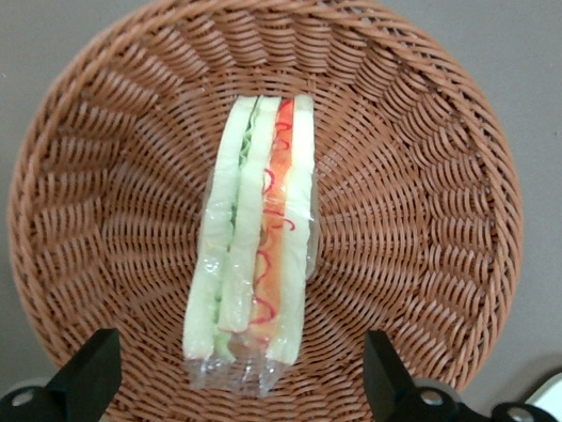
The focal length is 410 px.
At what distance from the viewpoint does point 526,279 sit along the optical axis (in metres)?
0.29

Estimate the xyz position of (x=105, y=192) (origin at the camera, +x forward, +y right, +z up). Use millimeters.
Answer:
(272, -117, 12)

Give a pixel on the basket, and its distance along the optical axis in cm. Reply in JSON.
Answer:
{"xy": [124, 156], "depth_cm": 26.7}

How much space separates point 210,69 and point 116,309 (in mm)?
171

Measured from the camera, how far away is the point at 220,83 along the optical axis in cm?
25.8

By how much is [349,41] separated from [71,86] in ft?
0.49

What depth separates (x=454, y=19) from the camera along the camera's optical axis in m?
0.26

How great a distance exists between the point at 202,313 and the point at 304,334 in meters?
0.14

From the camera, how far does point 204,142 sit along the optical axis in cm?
25.9

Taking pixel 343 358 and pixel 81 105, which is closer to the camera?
pixel 81 105

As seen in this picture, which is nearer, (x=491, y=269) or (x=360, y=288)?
(x=491, y=269)

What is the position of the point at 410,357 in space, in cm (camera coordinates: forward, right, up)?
(27.0, 8.4, -9.5)

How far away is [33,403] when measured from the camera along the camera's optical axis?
0.337 ft

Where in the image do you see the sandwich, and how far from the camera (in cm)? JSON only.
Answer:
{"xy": [252, 241], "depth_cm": 18.4}

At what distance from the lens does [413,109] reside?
0.24 m

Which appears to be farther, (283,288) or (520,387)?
(520,387)

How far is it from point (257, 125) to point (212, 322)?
0.350ft

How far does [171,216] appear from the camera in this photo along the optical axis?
10.75 inches

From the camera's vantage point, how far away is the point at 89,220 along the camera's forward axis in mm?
268
